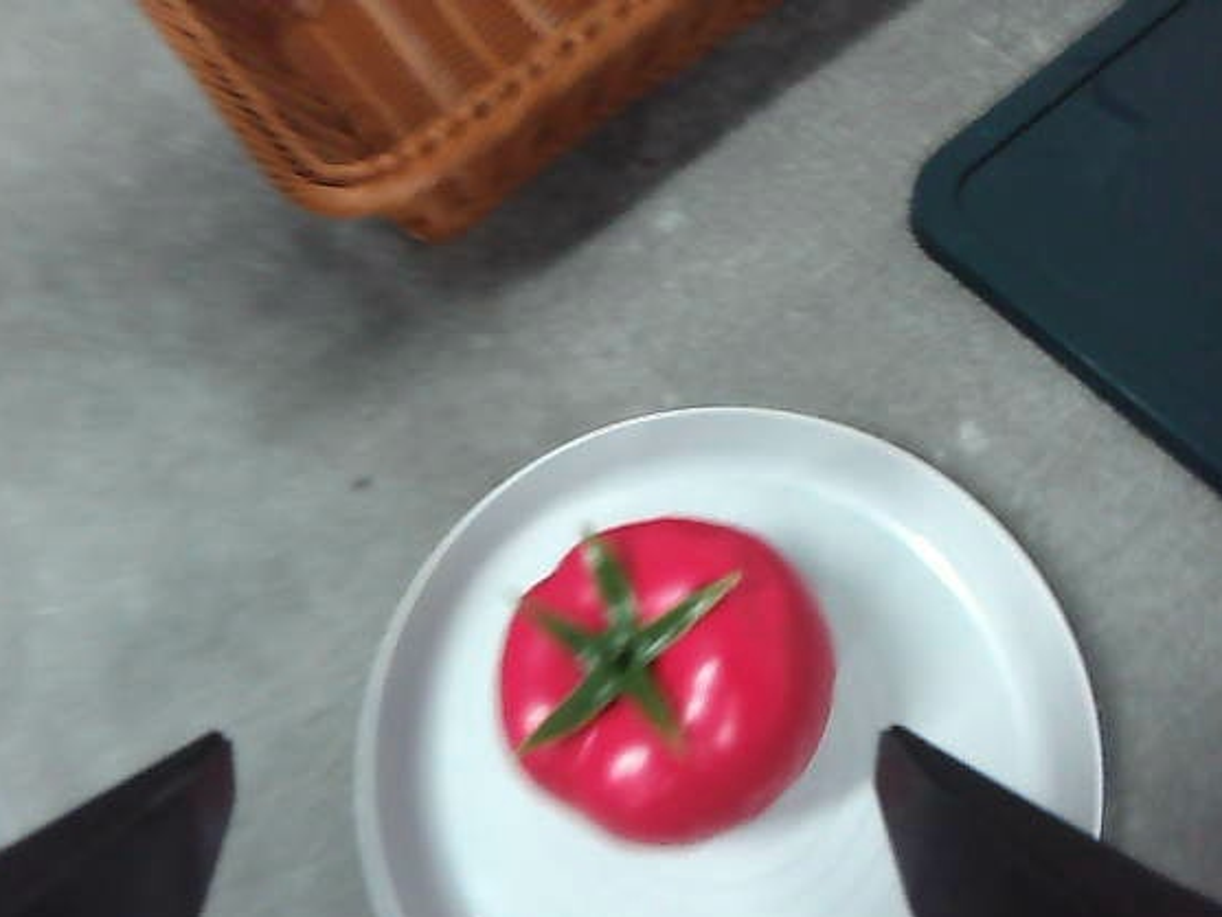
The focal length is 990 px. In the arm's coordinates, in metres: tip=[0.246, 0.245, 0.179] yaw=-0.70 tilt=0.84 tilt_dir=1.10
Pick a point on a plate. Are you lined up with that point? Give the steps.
Plate: at (1001, 617)
Where the gripper would land if lowered vertically: (698, 883)
Offset right in the picture: about 0.082 m
Offset up in the picture: about 0.063 m
Picture right, in the arm's axes = (cos(yaw), sin(yaw)) = (cos(-0.70), sin(-0.70)) = (0.765, -0.644)
Picture up, in the arm's axes = (-sin(yaw), cos(yaw)) = (0.644, 0.765)
Move = offset right * picture right + offset up * picture up = 0.082 * (0.765, -0.644) + 0.063 * (0.644, 0.765) = (0.103, -0.005) m
New position = tip + move = (0.246, 0.245) + (0.103, -0.005) = (0.349, 0.240) m
Length of the move = sqrt(0.103^2 + (-0.005)^2) = 0.103 m
Lined up (within 0.02 m)? 0.103 >= 0.02, so no
